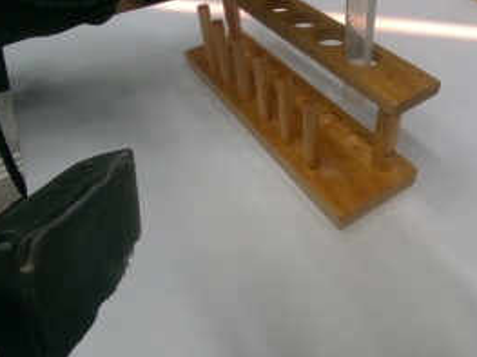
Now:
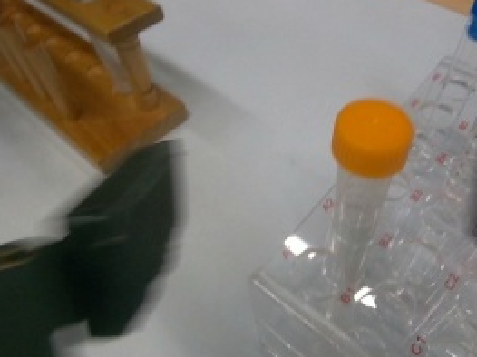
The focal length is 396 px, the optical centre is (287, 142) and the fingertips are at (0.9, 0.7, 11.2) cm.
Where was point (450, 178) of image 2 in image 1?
out of view
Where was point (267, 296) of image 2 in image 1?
out of view
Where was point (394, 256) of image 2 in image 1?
out of view
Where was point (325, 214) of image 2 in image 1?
out of view
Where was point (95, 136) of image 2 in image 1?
[335, 189]
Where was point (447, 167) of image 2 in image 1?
out of view
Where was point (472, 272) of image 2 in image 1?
out of view
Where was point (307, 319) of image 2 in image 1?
out of view
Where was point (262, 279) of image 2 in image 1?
out of view
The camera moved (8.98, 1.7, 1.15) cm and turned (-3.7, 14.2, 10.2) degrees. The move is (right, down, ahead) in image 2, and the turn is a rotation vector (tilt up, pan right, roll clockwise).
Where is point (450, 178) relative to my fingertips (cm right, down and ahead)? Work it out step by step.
Match in image 1: out of view, so can't triangulate
Depth: about 15.8 cm
Right of the camera = (x - centre x) * depth / focal length = (450 - 287) * 15.8 / 396 = 6.5 cm
Down from the camera = (y - centre y) * depth / focal length = (178 - 142) * 15.8 / 396 = 1.4 cm
Offset = (right, down, depth) - fingertips = (6.5, 1.4, 15.8) - (0.9, 0.7, 11.2) = (5.6, 0.7, 4.6) cm
Is that point where the fingertips would close? no
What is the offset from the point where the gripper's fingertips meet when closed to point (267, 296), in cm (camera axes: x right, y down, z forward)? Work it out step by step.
Match in image 1: out of view, so can't triangulate
Depth: about 12.7 cm
Right of the camera = (x - centre x) * depth / focal length = (267 - 287) * 12.7 / 396 = -0.6 cm
Down from the camera = (y - centre y) * depth / focal length = (296 - 142) * 12.7 / 396 = 4.9 cm
Offset = (right, down, depth) - fingertips = (-0.6, 4.9, 12.7) - (0.9, 0.7, 11.2) = (-1.5, 4.2, 1.5) cm
Is that point where the fingertips would close? no
